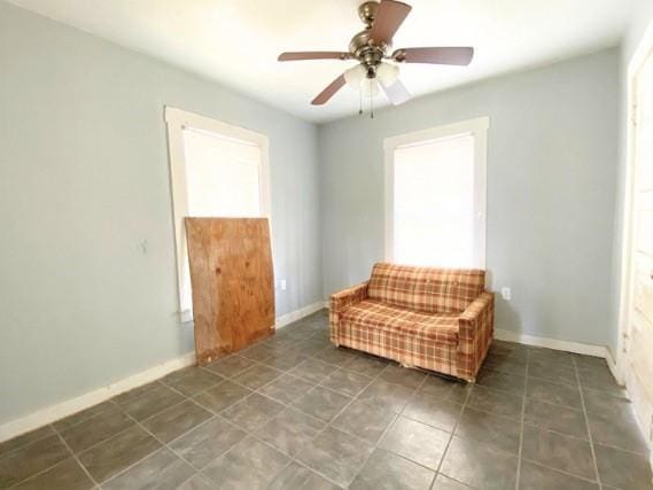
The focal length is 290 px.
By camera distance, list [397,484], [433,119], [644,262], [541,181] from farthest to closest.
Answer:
[433,119] > [541,181] > [644,262] > [397,484]

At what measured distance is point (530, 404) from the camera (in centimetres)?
188

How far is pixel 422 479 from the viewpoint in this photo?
1.39m

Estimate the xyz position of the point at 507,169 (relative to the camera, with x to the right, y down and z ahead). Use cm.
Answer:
(171, -71, 271)

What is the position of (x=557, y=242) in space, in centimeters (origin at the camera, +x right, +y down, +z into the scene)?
(205, -2, 254)

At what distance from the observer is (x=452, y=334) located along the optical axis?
2184 mm

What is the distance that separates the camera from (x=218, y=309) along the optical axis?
9.02 ft

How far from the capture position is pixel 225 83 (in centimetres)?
281

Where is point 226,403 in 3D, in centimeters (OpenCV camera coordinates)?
(-70, 111, 206)

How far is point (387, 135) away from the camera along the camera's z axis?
11.2 feet

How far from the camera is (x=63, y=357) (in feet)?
6.47

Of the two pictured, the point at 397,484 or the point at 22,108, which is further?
the point at 22,108

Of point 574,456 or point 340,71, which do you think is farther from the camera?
point 340,71

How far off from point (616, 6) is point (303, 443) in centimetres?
329

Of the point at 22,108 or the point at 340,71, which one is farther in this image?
the point at 340,71

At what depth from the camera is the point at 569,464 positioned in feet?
4.64

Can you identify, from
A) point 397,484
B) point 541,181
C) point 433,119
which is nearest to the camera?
point 397,484

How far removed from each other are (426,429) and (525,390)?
0.88 metres

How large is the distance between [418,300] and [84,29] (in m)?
3.38

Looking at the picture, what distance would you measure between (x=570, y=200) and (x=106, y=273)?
3.77 metres

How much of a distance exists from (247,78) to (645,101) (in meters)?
2.93

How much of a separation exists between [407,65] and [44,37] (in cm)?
258

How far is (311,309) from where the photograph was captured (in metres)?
4.01
